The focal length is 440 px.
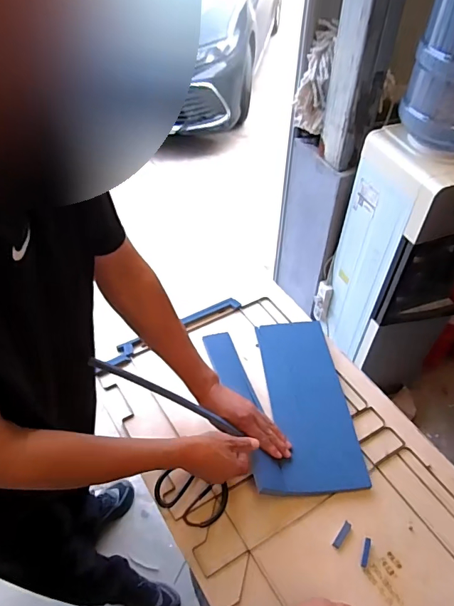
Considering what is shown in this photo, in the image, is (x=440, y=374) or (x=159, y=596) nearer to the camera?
(x=159, y=596)

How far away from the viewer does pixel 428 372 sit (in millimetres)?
1865

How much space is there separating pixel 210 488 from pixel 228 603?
0.173 m

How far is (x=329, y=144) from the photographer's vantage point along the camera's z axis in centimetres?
141.3

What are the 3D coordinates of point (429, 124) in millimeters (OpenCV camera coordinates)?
(518, -440, 1180)

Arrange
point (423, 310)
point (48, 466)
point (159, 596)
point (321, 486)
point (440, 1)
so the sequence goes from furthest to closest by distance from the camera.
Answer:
point (423, 310) > point (159, 596) > point (440, 1) > point (321, 486) > point (48, 466)

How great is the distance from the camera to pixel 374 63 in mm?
1239

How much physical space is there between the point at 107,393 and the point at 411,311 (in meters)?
1.070

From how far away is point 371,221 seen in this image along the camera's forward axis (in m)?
1.343

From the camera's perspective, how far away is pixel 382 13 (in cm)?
115.7

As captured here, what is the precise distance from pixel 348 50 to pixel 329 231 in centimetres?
50.6

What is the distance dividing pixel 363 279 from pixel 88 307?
103.0cm

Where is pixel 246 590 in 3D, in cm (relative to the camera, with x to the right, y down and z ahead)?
(2.9, 42.7, 58.6)

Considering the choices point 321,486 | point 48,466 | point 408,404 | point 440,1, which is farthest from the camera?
point 408,404

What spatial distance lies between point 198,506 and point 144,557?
91.2cm

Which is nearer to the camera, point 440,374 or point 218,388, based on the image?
point 218,388

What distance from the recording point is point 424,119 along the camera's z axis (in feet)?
3.850

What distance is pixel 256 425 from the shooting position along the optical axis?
2.317ft

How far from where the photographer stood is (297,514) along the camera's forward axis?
669 mm

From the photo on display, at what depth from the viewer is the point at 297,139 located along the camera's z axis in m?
1.529

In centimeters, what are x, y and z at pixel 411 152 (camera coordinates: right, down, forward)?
(48.2, -37.8, 119.4)

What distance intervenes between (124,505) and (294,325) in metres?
0.957

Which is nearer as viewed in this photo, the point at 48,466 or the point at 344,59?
the point at 48,466
